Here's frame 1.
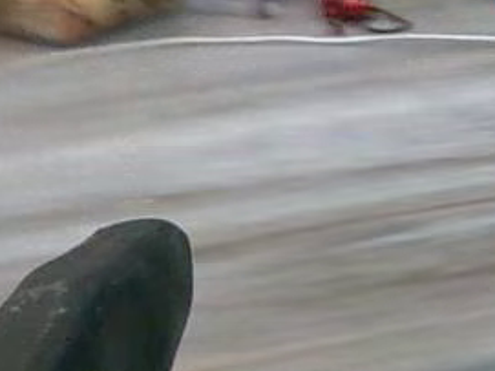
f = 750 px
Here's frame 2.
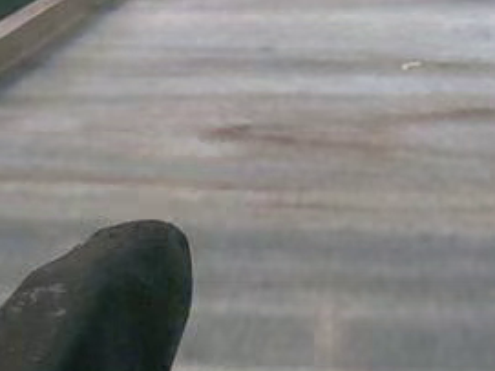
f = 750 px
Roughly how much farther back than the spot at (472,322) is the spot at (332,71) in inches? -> 5.2 inches
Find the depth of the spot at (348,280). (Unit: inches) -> 7.3 inches
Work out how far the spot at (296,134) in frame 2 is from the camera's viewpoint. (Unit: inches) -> 10.0 inches
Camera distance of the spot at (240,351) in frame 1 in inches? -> 8.5 inches
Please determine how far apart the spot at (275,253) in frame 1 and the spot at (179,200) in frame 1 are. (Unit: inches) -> 2.3 inches
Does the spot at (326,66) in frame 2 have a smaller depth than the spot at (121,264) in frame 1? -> Nope
